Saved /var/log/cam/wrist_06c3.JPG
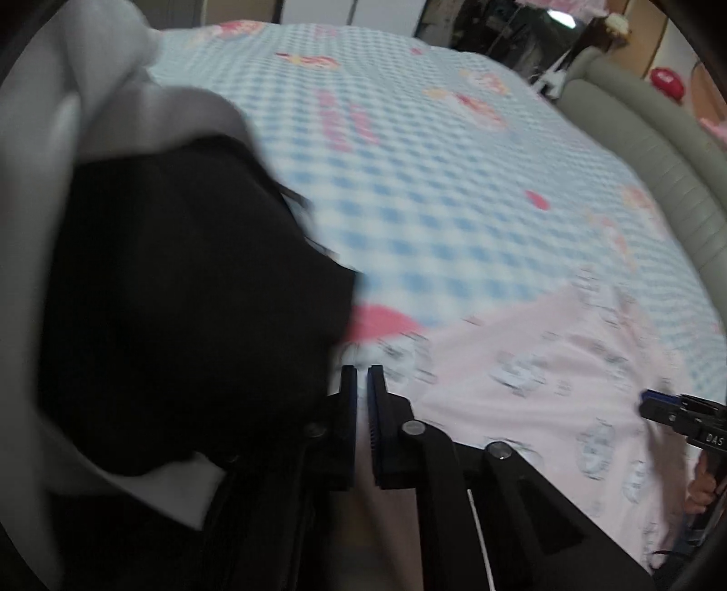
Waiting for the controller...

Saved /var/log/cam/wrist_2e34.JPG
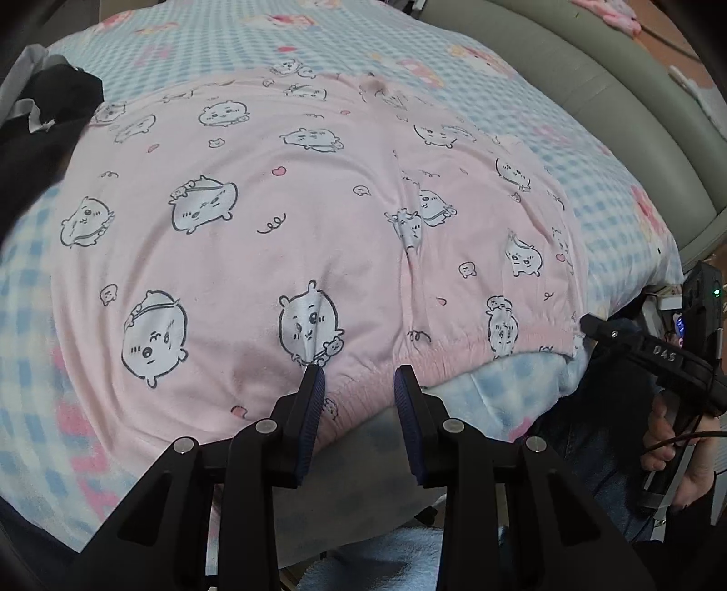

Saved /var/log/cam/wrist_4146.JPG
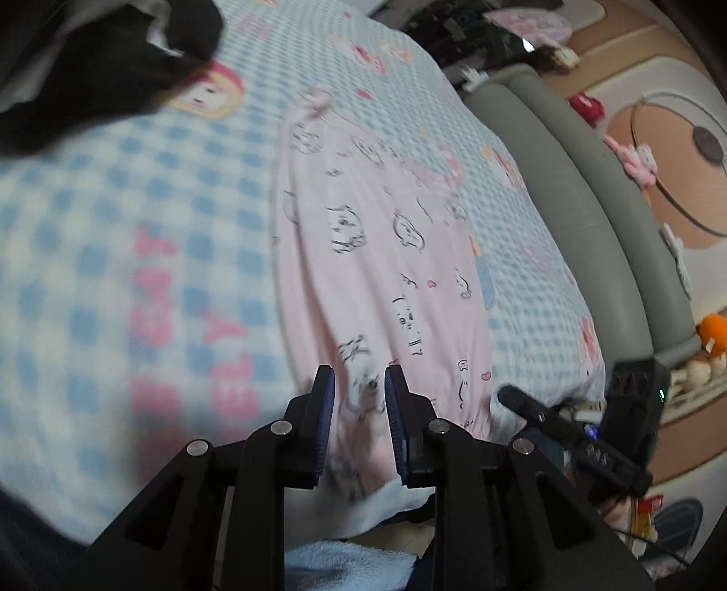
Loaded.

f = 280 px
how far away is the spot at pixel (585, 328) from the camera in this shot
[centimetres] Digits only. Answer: 49.4
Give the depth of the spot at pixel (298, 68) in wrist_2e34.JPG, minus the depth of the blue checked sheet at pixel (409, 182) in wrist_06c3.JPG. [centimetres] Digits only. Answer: 4.0
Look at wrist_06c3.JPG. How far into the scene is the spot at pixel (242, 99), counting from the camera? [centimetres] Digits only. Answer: 25.5
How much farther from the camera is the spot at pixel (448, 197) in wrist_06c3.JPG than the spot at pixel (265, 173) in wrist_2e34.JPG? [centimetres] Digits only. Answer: 6.9
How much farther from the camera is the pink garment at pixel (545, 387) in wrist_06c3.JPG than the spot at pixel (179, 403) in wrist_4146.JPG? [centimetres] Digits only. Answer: 4.1
